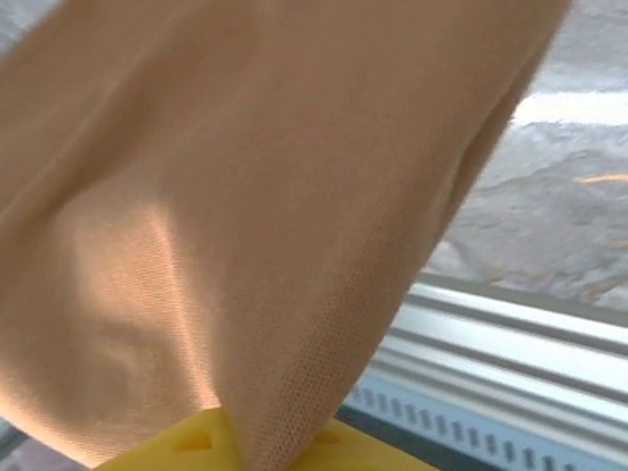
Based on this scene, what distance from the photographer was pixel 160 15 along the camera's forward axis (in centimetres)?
20.7

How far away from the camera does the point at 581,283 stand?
0.29 metres

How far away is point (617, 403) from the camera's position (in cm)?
31.2

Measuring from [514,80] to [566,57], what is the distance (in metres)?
0.12

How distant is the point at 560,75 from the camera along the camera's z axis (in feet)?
0.80

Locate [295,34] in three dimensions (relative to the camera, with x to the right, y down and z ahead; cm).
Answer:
(-0.5, -5.4, 16.3)

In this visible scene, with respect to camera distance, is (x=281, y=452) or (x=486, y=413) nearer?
(x=281, y=452)

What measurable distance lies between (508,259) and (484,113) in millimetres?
194

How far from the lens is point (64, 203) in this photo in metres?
0.16

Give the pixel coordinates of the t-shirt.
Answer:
(259, 143)

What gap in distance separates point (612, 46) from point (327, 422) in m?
0.20

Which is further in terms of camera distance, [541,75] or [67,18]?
[541,75]

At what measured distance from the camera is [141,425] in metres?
0.12

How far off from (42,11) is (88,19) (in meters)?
0.26

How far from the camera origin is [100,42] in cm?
21.3

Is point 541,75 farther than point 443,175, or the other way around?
point 541,75

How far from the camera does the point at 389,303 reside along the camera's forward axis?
95 mm

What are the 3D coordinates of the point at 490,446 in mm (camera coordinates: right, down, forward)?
(104, 125, 387)
